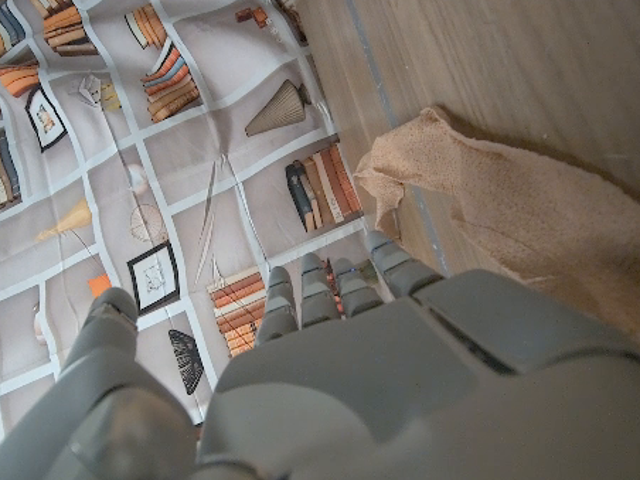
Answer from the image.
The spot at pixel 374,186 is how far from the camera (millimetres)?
Looks like 359 millimetres.

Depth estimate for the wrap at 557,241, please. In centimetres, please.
16.0 centimetres.

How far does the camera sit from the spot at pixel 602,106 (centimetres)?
Looks like 13.0 centimetres.

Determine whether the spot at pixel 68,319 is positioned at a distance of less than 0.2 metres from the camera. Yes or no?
No.

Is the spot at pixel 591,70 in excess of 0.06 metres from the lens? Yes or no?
Yes.

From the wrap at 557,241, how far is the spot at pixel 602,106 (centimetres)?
Looks like 5.4 centimetres.

